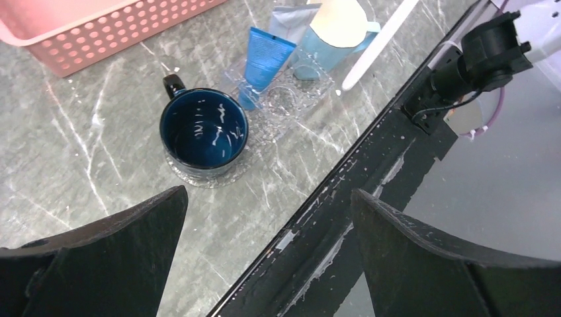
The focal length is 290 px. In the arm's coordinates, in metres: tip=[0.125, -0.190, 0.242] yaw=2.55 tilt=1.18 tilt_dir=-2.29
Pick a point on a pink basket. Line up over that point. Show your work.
Pink basket: pixel (73, 32)
Going straight down, the gripper lands at: (222, 221)
Gap right in the image ≈ -0.174 m
Gap up in the image ≈ 0.183 m
Image right, in the arm's axes = (cos(yaw), sin(yaw)) = (cos(2.55), sin(2.55)) = (-0.830, 0.558)
Image up, in the arm's axes = (-sin(yaw), cos(yaw)) = (-0.558, -0.830)
Move = gap right · image right + gap up · image up = -0.174 · (-0.830, 0.558) + 0.183 · (-0.558, -0.830) = (0.042, -0.249) m
Goal = tip + move = (0.125, -0.190) + (0.042, -0.249) = (0.167, -0.439) m
Length of the move = √(0.042² + (-0.249)²) = 0.253 m
Lined up before moving (within 0.02 m)? 0.253 ≥ 0.02, so no
